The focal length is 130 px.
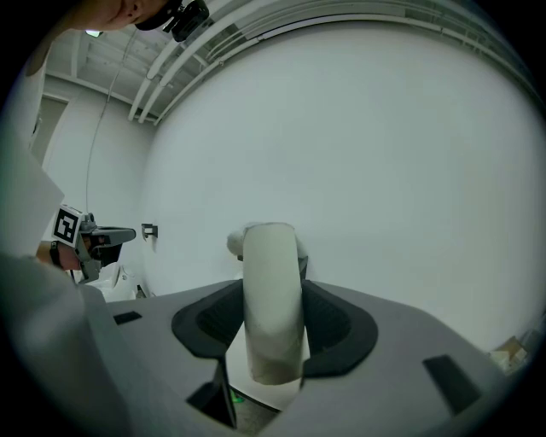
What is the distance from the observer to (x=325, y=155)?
0.302 m

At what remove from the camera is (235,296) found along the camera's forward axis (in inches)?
3.63

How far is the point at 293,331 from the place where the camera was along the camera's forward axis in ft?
0.289

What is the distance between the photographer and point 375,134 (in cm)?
24.5

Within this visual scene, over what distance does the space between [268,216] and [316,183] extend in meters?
0.157

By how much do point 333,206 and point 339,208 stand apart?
0.044ft

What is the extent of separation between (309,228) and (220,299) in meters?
0.271

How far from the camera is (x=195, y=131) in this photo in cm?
62.8

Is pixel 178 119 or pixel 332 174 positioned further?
pixel 178 119

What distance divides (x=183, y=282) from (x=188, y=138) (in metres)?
0.867

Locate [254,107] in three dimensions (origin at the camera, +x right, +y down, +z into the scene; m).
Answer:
(-0.078, -0.451, 0.429)

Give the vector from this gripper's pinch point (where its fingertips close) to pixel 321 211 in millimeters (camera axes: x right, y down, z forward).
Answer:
(123, -68, 197)

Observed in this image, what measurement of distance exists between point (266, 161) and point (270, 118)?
178 mm

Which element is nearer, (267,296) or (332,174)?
(267,296)

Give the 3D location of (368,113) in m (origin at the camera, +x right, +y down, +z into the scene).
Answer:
(0.262, -0.288, 0.252)

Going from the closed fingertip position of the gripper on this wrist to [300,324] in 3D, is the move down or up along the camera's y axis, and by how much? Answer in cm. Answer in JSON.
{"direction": "down", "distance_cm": 4.2}

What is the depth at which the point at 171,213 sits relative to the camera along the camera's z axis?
26.21 inches

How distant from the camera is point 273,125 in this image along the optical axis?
37.9cm

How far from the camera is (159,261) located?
2.527ft

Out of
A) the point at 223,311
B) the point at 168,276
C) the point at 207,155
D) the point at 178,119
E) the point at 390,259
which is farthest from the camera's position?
the point at 178,119

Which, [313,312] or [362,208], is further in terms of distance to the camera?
[362,208]

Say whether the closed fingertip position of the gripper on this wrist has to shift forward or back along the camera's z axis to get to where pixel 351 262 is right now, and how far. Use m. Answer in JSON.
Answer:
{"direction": "forward", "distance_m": 0.159}

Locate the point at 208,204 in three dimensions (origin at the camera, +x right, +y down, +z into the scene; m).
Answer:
(-0.265, -0.053, 0.492)

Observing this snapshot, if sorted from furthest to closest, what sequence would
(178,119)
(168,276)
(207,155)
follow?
(178,119), (168,276), (207,155)

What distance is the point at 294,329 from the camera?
0.089 m

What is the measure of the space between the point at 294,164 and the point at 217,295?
34.3cm

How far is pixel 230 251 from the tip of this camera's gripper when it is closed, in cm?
19.6
